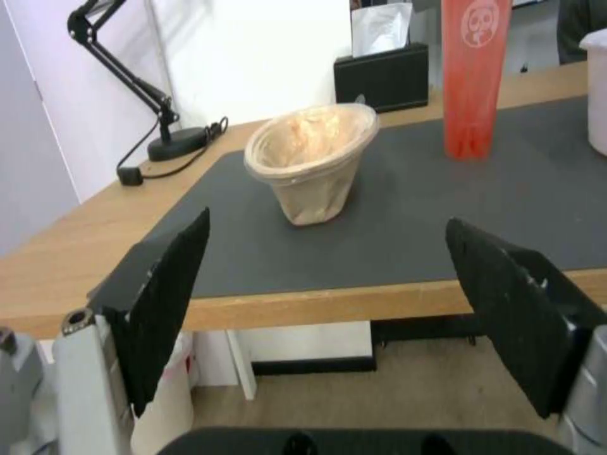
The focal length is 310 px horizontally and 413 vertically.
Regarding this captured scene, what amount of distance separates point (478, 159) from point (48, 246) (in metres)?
0.590

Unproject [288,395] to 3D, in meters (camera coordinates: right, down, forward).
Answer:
(-0.054, 0.458, 1.124)

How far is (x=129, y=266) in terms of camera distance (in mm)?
89

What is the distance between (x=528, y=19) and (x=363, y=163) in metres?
2.617

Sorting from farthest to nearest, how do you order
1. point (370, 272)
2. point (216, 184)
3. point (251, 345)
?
point (251, 345) > point (216, 184) > point (370, 272)

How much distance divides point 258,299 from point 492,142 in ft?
1.182

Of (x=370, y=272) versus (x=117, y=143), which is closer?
(x=370, y=272)

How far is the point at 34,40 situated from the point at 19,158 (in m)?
0.247

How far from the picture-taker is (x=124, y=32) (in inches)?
31.63

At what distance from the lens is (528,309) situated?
3.20 inches

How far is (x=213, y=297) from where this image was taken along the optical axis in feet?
0.909

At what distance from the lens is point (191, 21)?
2.652 feet

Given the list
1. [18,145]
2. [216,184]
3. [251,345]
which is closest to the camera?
[216,184]

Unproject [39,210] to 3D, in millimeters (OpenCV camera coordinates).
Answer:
(-732, -37, 847)

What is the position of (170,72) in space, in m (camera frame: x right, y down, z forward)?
(-0.370, -0.328, 0.857)

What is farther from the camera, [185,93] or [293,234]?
[185,93]

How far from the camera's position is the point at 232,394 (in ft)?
3.856

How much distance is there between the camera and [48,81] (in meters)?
0.866

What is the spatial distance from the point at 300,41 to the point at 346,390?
2.840 ft

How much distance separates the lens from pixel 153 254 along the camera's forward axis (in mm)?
93

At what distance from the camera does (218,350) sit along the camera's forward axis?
118.5cm

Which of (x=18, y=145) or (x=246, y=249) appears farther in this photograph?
(x=18, y=145)

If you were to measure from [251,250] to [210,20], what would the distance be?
66.8 cm
